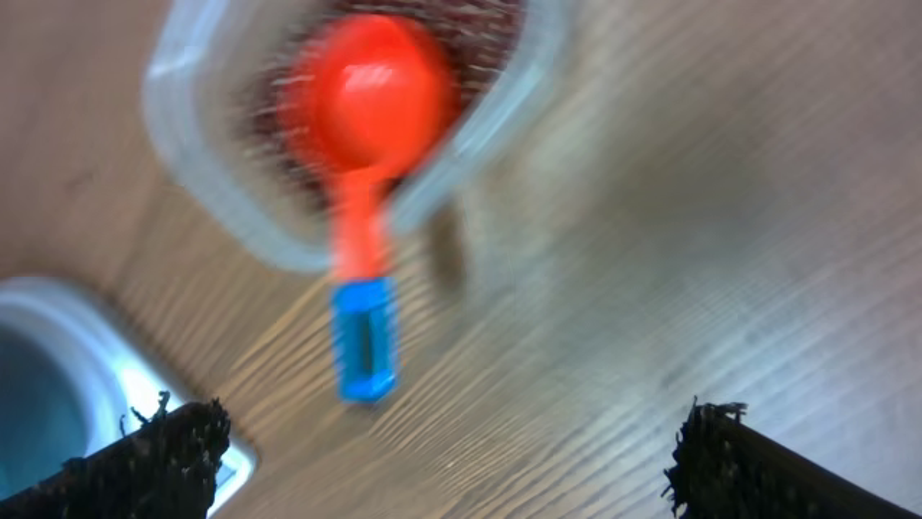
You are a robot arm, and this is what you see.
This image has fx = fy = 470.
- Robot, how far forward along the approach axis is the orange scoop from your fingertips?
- 13.9 centimetres
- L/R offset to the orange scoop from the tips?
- 4.0 centimetres left
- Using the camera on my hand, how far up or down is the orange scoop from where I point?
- 5.0 centimetres up
